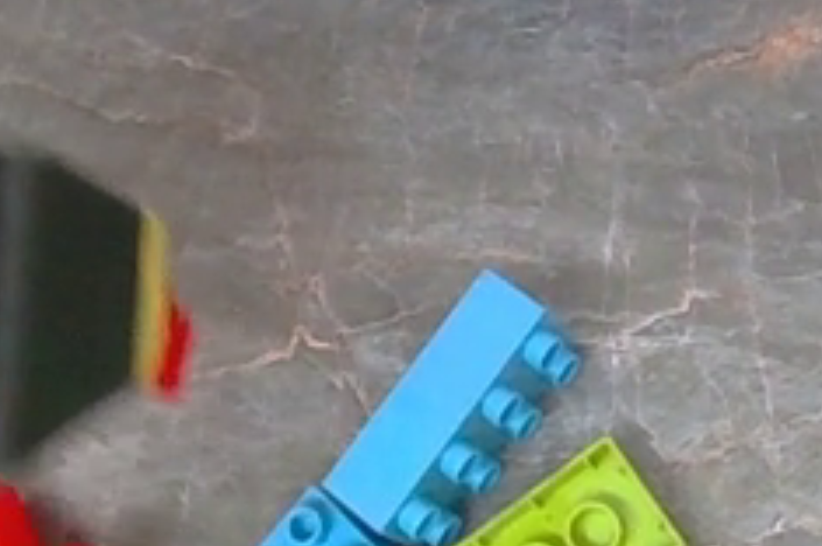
1. From where this photo was taken, how far away is the light blue brick at (473, 390)?
31.6 cm
2. What's the span of the light blue brick at (473, 390) along its longest direction?
6.3 cm
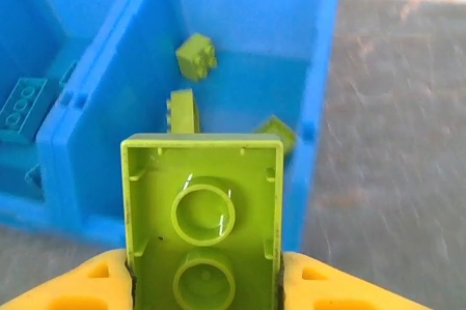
3. From where this photo was taken, how far away is the small lime green cube brick at (195, 56)?
37.8 cm
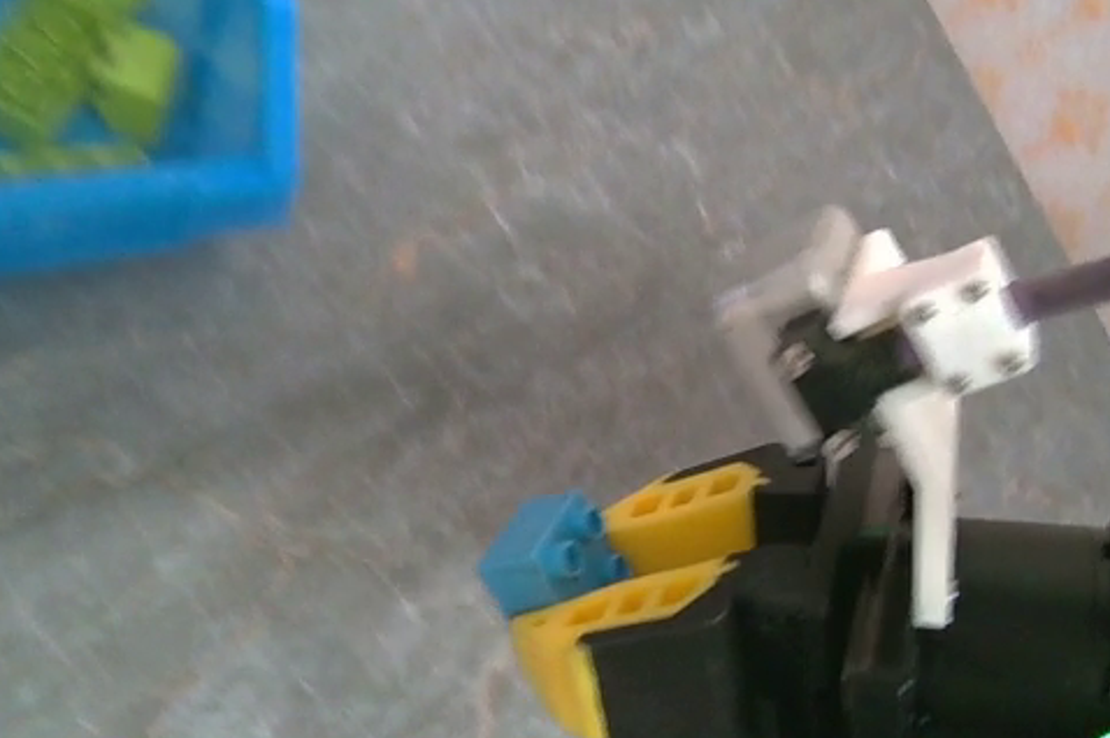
4. From where this photo was taken, how far away is the lime green brick at (22, 84)?
35.3 cm
